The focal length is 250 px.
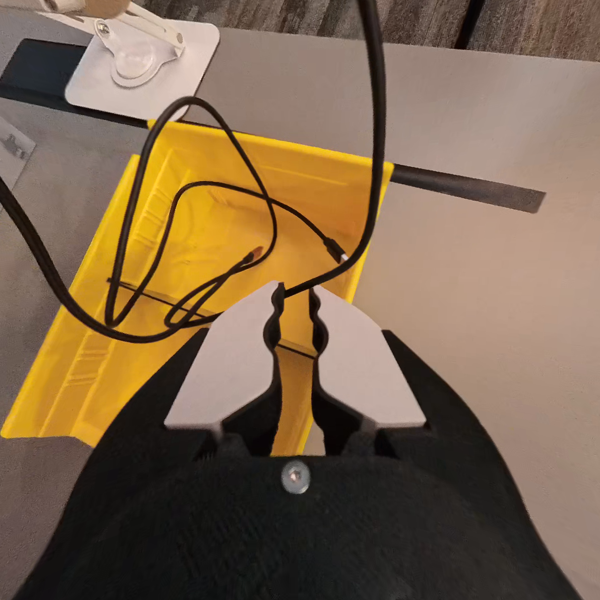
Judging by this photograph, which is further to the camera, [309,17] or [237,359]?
[309,17]

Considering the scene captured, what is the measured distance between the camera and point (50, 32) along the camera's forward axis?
1.421 feet

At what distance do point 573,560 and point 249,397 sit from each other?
314 millimetres

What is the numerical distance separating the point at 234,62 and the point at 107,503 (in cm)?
47.7

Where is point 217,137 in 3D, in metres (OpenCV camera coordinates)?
(-0.068, -0.133, 0.207)

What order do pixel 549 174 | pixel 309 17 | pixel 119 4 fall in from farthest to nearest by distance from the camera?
pixel 309 17 > pixel 549 174 > pixel 119 4

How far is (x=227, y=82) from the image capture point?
0.35 metres

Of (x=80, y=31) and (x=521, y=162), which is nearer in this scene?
(x=521, y=162)

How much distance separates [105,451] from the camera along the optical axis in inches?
2.28

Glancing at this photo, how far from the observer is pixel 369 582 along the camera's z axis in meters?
0.04

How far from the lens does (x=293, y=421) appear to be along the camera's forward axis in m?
0.25

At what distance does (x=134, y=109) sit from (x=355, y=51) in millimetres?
312

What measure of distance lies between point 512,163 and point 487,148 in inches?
1.15

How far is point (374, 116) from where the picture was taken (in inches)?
3.42

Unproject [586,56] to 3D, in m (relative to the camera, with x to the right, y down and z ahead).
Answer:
(1.105, -0.939, 0.981)

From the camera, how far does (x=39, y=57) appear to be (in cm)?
42.6

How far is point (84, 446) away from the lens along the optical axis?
286mm

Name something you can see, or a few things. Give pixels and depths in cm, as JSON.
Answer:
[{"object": "yellow bin", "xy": [89, 364], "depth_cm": 22.9}]
